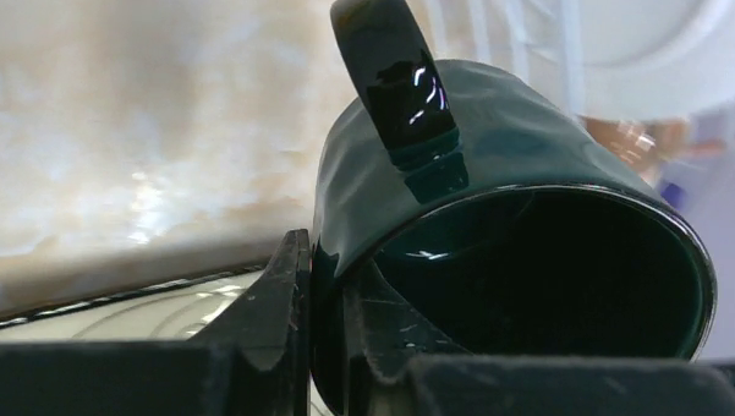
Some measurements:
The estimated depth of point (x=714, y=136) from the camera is 56.2 cm.
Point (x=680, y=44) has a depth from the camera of 26.4 cm.
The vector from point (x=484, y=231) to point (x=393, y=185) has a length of 7.0 cm.
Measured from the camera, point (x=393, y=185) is 11.3 cm away.
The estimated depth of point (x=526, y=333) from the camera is 16.1 cm.
